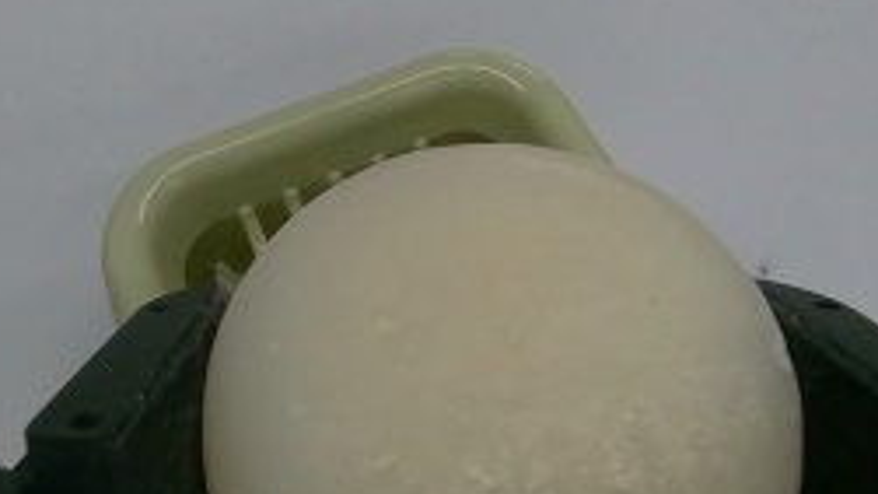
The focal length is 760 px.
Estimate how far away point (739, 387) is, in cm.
7.4
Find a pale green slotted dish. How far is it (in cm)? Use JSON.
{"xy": [201, 208], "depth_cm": 13.4}
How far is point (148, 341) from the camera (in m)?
0.082
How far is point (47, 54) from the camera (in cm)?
18.1
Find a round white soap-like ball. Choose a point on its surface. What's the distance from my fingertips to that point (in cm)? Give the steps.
Where the fingertips would meet: at (470, 338), depth ≈ 11.4 cm
Round white soap-like ball: at (505, 418), depth ≈ 7.1 cm
Forward = object depth - fingertip depth = 7.1 - 11.4 = -4.3 cm
Right of the fingertips ≈ 0.0 cm
Down from the fingertips ≈ 0.5 cm
Straight-line distance = √(forward² + right² + down²) = √((-4.3)² + 0.0² + 0.5²) = 4.3 cm
